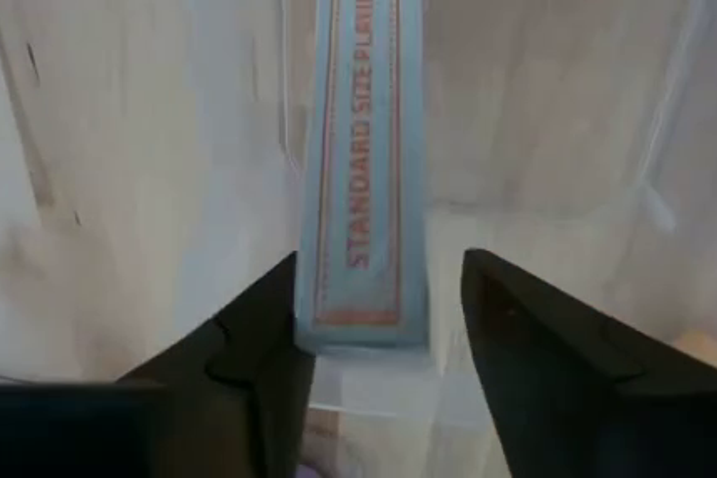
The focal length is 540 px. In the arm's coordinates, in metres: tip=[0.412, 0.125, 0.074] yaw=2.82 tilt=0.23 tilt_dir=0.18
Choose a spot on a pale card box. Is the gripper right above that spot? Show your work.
Pale card box: pixel (360, 127)
Where the gripper would land: (425, 132)
Error right in the picture ≈ -0.005 m
Error up in the picture ≈ 0.036 m
Picture right, in the arm's axes = (cos(yaw), sin(yaw)) = (cos(2.82), sin(2.82)) = (-0.949, 0.316)
Picture up, in the arm's axes = (-sin(yaw), cos(yaw)) = (-0.316, -0.949)
Move = error right × picture right + error up × picture up = -0.005 × (-0.949, 0.316) + 0.036 × (-0.316, -0.949) = (-0.007, -0.036) m
Goal = tip + move = (0.412, 0.125) + (-0.007, -0.036) = (0.405, 0.089) m
Distance to move = √((-0.007)² + (-0.036)²) = 0.037 m
Lined up (within 0.02 m)? 0.037 ≥ 0.02, so no
